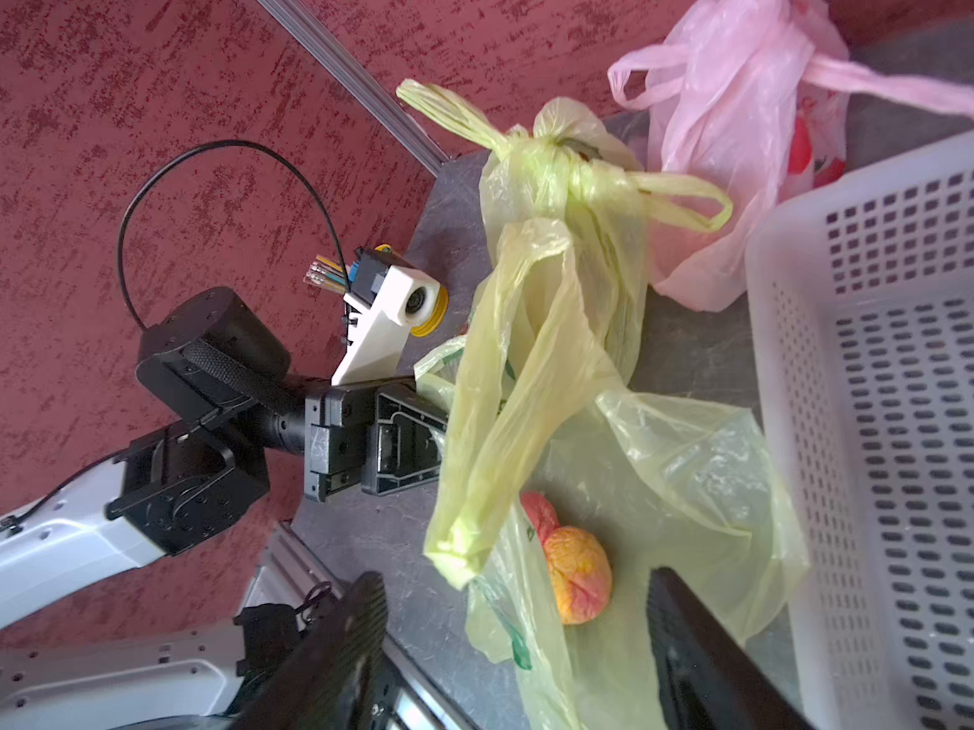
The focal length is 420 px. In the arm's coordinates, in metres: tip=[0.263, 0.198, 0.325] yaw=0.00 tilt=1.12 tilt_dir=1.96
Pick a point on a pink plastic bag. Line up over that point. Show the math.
Pink plastic bag: pixel (752, 78)
Where the gripper would land: (771, 612)
Offset right in the image ≈ 0.095 m (measured parallel to the ground, though from here the point appears left of the landing spot)
Offset up in the image ≈ 0.294 m
Image right, in the arm's axes = (cos(yaw), sin(yaw)) = (cos(0.00), sin(0.00)) = (1.000, 0.000)
Image up, in the arm's axes = (-sin(yaw), cos(yaw)) = (0.000, 1.000)
Move = offset right · image right + offset up · image up = 0.095 · (1.000, 0.000) + 0.294 · (0.000, 1.000) = (0.095, 0.294) m
Goal = tip + move = (0.263, 0.198) + (0.095, 0.294) = (0.358, 0.492) m
Distance to move = √(0.095² + 0.294²) = 0.309 m
Lined up before the move (within 0.02 m)? 0.309 ≥ 0.02, so no
